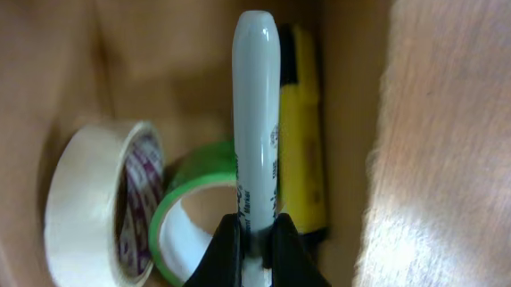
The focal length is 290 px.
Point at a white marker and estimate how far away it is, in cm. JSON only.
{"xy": [255, 42], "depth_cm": 6.5}
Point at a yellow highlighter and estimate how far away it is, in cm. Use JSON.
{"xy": [302, 188], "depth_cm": 14.8}
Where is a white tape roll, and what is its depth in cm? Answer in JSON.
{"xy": [106, 192], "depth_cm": 12.8}
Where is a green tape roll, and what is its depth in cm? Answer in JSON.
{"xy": [177, 259], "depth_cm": 17.6}
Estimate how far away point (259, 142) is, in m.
0.07
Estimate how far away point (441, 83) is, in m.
0.19
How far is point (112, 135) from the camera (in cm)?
14.2
